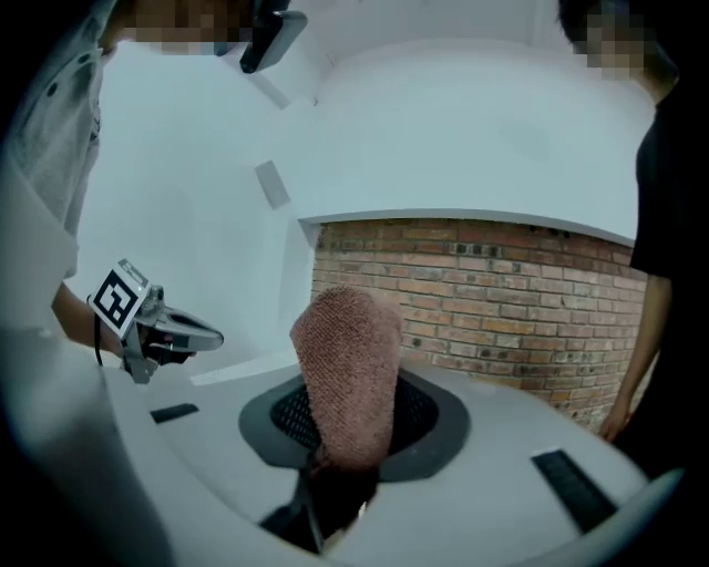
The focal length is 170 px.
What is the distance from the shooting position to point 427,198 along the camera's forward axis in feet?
1.864

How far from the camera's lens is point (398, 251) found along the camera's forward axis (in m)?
0.754

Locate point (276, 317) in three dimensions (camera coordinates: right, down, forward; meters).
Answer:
(-0.388, 0.188, 0.775)

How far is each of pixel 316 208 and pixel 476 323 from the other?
0.901 m

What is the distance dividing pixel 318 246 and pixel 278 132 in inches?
30.20

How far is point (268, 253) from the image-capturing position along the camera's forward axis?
829 mm

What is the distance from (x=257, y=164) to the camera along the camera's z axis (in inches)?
28.78

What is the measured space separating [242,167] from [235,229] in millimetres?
334

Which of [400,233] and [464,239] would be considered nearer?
[464,239]

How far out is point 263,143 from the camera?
0.732 meters

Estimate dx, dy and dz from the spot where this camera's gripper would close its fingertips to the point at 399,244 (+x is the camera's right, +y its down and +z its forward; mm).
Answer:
(216, -218, 649)

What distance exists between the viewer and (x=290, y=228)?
81.5 cm

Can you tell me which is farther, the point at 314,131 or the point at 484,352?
the point at 314,131

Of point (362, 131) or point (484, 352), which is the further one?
point (362, 131)

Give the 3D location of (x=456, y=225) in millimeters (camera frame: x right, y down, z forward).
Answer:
(450, -239, 649)

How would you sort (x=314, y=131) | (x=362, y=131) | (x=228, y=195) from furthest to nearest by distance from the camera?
(x=314, y=131) > (x=362, y=131) > (x=228, y=195)

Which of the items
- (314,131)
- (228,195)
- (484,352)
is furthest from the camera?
(314,131)

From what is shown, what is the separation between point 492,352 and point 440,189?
0.686 meters

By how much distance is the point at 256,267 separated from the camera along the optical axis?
0.820m

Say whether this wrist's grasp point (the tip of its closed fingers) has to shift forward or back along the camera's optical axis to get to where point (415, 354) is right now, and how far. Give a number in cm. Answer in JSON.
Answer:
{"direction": "forward", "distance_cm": 56.8}

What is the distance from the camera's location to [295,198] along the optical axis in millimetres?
846

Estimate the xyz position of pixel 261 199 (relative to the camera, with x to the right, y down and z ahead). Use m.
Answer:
(-0.506, -0.437, 0.796)

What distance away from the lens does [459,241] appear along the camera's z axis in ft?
2.108

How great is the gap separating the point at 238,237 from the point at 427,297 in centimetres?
91.8

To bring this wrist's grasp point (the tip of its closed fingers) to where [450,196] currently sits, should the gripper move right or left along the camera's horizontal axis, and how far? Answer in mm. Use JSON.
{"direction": "right", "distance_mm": 360}

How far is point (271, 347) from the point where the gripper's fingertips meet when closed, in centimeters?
80.9

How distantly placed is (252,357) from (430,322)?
81.0cm
